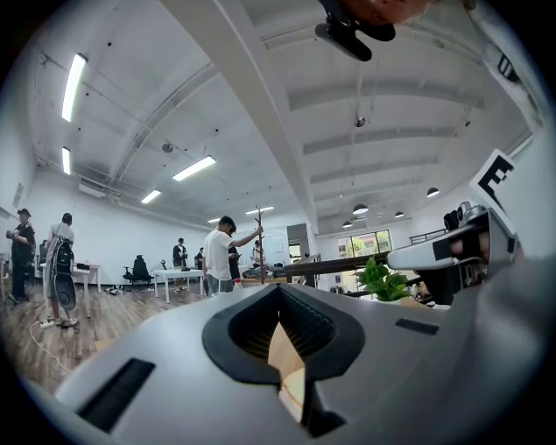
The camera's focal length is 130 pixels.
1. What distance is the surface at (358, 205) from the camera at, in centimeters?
401.0 cm.
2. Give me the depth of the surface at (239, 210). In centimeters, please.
689.7 cm.
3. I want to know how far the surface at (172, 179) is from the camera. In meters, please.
3.713 m.
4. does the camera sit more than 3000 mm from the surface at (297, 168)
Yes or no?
No.
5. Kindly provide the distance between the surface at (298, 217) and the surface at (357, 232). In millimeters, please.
3340 mm.
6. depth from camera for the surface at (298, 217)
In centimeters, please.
617.3 cm.
